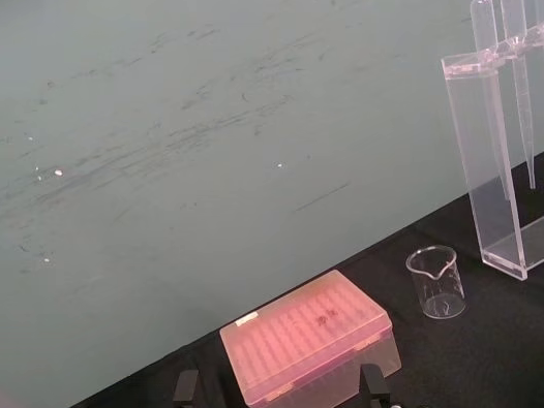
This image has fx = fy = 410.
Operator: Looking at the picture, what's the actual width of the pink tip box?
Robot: 12 cm.
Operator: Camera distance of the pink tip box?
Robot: 30 cm.
